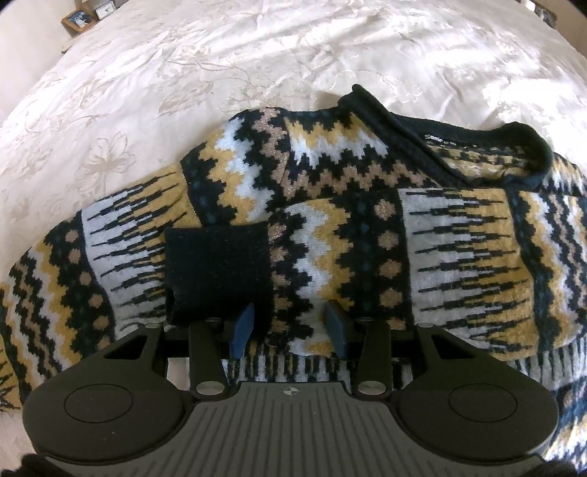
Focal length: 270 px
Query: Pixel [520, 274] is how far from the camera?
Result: 12.6 centimetres
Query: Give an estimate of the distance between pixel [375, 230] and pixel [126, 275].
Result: 15.0 centimetres
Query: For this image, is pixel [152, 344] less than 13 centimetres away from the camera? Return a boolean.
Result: true
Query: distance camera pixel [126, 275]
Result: 14.7 centimetres
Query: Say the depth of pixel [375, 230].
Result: 14.2 centimetres
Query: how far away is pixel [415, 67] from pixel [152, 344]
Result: 31.9 centimetres
